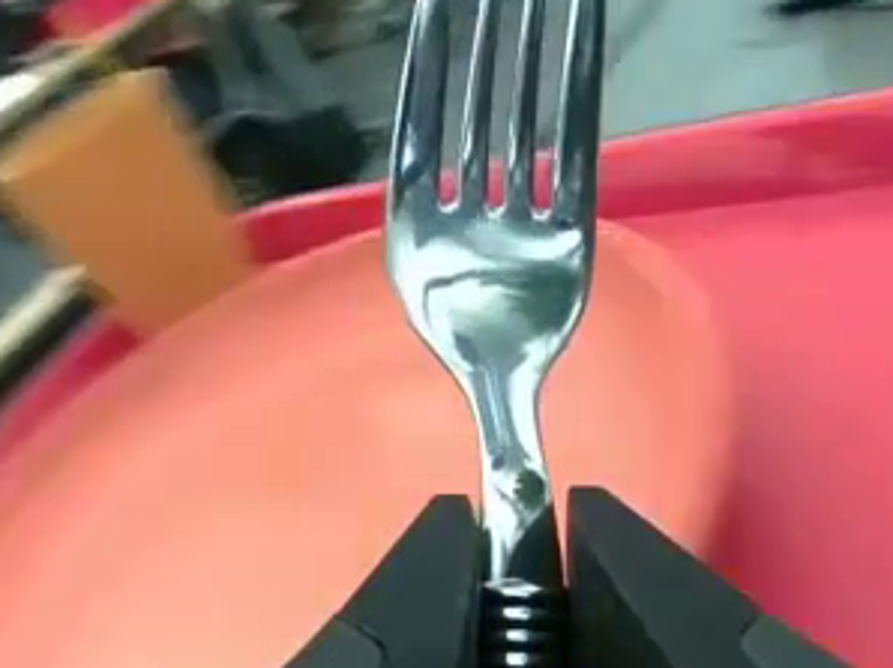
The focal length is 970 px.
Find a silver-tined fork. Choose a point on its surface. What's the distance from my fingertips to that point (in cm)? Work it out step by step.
Where the fingertips would meet: at (502, 533), depth ≈ 10.9 cm
Silver-tined fork: at (489, 289), depth ≈ 11.6 cm
Ahead = object depth - fingertip depth = 11.6 - 10.9 = 0.7 cm
Right of the fingertips ≈ -0.1 cm
Down from the fingertips ≈ -2.8 cm
Total distance = √(ahead² + right² + down²) = √(0.7² + (-0.1)² + (-2.8)²) = 2.9 cm
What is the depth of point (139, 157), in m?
0.359
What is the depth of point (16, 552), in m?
0.299
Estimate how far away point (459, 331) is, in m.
0.114
